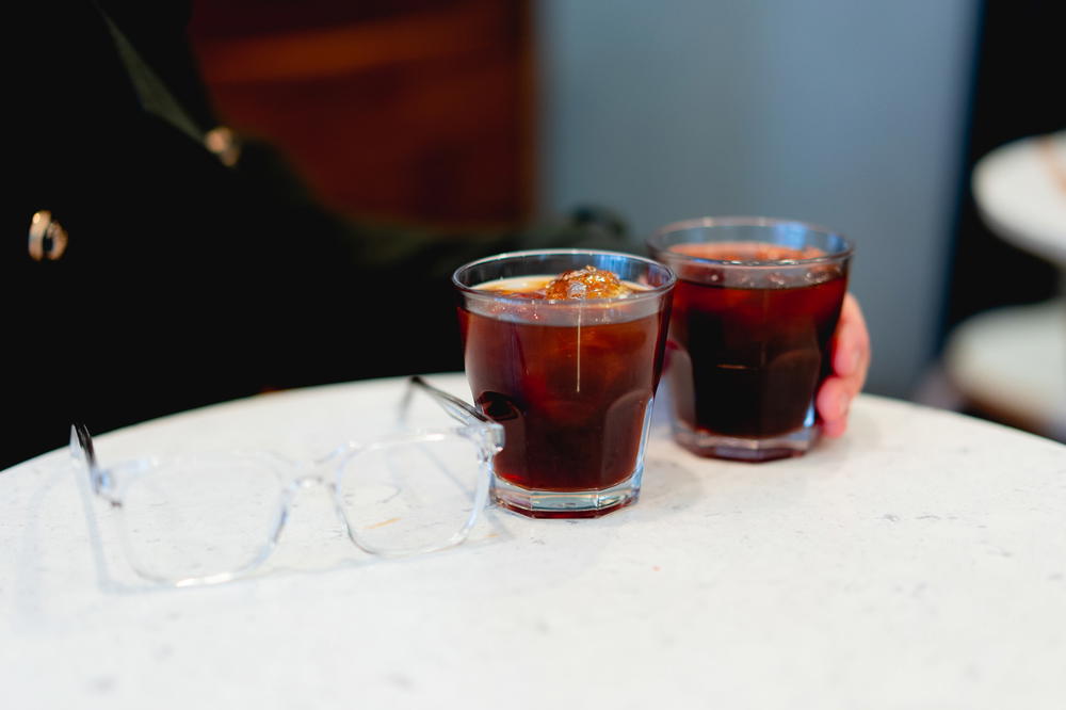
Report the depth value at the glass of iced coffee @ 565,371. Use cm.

53.4

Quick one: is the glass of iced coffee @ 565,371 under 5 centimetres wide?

no

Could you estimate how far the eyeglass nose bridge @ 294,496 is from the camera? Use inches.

21.6

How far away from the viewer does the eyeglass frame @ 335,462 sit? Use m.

0.526

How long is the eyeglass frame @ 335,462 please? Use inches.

5.7

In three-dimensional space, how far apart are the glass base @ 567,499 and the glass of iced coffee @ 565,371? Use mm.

49

